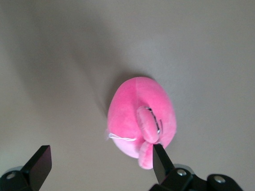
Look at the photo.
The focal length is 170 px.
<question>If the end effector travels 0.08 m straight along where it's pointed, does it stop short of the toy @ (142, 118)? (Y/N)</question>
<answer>Y</answer>
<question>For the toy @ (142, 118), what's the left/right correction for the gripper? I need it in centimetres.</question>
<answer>6.1 to the right</answer>
